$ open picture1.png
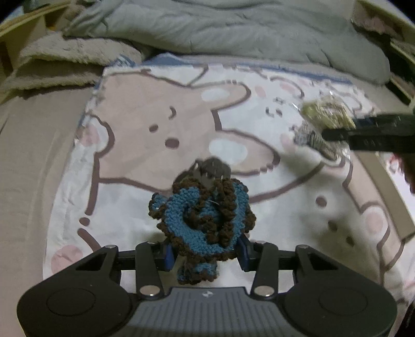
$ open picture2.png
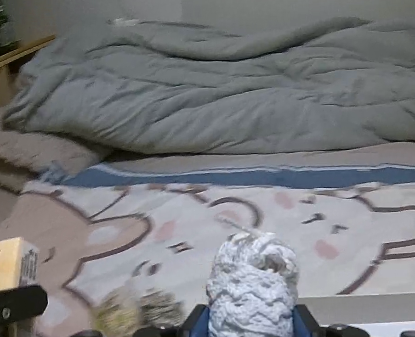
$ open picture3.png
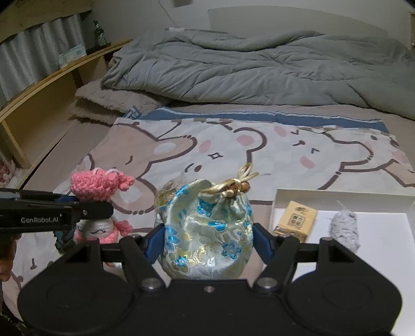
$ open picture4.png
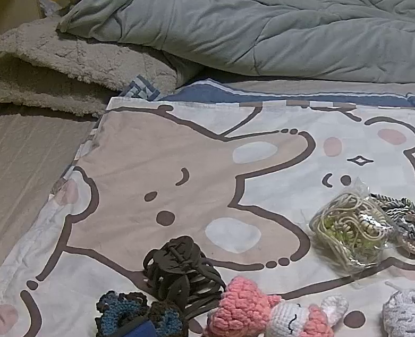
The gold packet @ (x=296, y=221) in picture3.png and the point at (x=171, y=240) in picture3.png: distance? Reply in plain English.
Looks like 9.6 inches.
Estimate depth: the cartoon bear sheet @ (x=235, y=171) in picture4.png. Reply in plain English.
22.1 inches, roughly.
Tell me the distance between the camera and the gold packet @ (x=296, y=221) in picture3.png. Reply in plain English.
Roughly 11.2 inches.
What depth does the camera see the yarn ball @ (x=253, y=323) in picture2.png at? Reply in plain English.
It's 4.4 inches away.
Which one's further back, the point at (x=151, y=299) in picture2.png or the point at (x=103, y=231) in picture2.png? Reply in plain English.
The point at (x=103, y=231) in picture2.png.
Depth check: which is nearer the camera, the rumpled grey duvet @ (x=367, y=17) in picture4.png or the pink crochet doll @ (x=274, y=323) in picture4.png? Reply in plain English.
Going with the pink crochet doll.
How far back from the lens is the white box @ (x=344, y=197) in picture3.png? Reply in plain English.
Close to 11.1 inches.
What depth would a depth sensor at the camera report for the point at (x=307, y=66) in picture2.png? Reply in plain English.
Somewhere near 36.7 inches.
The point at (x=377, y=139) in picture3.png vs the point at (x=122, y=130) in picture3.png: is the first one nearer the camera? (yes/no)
Yes
